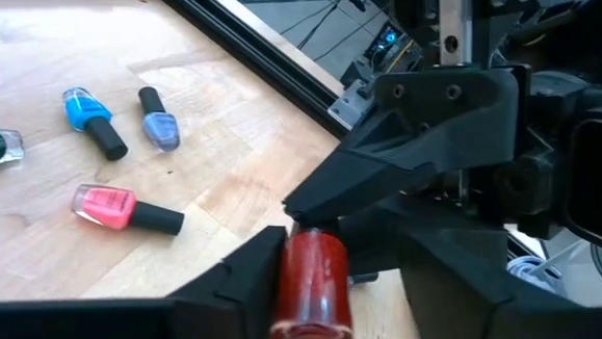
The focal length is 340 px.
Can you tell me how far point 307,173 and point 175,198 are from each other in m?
0.146

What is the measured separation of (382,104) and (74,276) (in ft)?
0.588

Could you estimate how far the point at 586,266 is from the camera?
314mm

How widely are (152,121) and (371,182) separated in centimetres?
21.9

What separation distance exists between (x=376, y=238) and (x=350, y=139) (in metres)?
0.038

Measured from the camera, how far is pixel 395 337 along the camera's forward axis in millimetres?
264

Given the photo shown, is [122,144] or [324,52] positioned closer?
[122,144]

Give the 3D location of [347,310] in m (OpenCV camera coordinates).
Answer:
(0.011, 0.032, 0.075)

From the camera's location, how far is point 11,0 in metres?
0.298

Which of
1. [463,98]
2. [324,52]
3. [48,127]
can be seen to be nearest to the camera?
[463,98]

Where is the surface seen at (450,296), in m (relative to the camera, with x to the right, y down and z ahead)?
(0.033, 0.028, 0.072)

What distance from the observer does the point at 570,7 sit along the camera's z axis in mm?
173

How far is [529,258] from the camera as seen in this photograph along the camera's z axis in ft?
1.365

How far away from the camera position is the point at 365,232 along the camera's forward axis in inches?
4.73

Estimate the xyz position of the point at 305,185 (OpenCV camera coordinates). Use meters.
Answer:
(0.001, 0.005, 0.111)

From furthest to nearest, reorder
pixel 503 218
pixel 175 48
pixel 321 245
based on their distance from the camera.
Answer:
pixel 175 48, pixel 503 218, pixel 321 245

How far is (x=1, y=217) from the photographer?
0.592ft

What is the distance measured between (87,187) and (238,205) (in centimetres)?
10.5

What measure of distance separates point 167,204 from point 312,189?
0.165 m

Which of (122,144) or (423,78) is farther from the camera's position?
(122,144)

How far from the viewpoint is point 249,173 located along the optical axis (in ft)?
1.006

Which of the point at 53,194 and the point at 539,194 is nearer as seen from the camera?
the point at 539,194

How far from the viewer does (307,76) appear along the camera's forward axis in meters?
0.477
